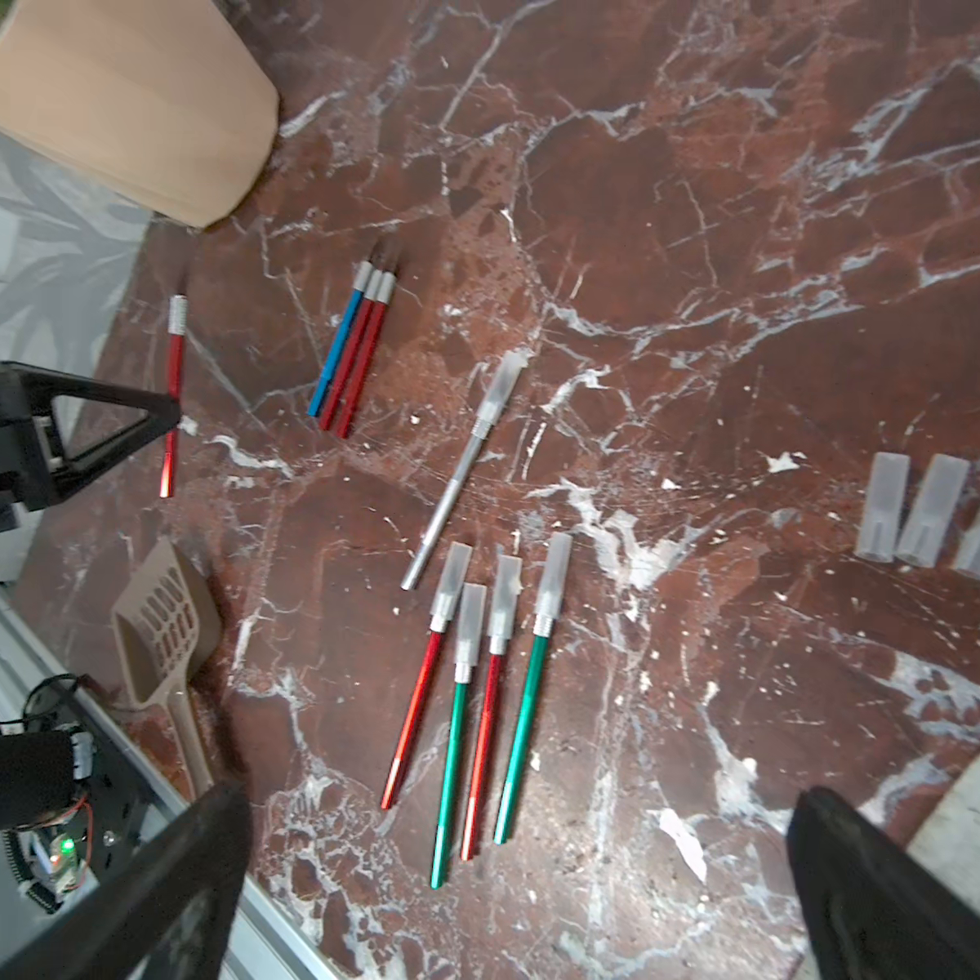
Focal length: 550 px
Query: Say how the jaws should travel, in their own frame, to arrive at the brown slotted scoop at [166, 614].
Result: left 0.279m, down 0.188m, forward 0.286m
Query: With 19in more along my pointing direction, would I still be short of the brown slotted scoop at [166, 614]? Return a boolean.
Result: false
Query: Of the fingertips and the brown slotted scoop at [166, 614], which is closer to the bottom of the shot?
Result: the fingertips
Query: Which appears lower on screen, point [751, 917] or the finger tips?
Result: point [751, 917]
